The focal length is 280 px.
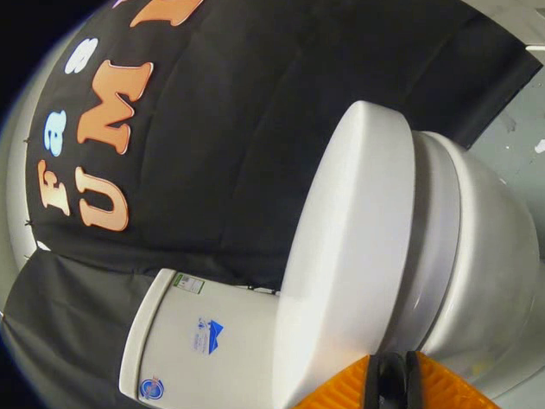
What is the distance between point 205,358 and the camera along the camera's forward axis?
470 millimetres

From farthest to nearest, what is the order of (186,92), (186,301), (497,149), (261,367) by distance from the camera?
(186,92) → (497,149) → (186,301) → (261,367)

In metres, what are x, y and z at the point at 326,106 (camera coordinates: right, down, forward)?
(0.170, -0.420, 0.976)

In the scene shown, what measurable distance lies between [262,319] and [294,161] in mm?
738

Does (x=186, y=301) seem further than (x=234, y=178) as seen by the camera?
No

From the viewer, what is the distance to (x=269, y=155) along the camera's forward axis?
1.12 metres

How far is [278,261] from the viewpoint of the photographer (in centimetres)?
150.9

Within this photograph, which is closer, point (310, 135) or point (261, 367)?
point (261, 367)

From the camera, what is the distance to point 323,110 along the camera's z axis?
986 mm

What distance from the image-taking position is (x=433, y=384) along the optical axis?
3.22 inches

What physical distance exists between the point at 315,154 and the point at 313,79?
0.35m

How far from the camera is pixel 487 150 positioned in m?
0.75

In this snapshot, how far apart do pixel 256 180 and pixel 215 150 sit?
0.23 meters

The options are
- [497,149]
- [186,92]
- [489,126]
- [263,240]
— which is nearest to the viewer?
[497,149]

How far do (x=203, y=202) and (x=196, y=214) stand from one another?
0.09 metres

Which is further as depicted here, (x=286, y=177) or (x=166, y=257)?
(x=166, y=257)

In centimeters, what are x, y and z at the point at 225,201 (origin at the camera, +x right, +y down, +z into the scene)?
(-22.0, -2.2, 127.6)

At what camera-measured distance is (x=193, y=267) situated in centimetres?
151.8

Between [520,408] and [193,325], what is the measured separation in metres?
0.72

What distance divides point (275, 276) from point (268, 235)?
1.182 ft

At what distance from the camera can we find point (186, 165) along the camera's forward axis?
117.8 cm

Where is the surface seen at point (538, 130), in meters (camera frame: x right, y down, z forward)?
(0.750, -0.311, 0.525)

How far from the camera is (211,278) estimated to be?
1.49m
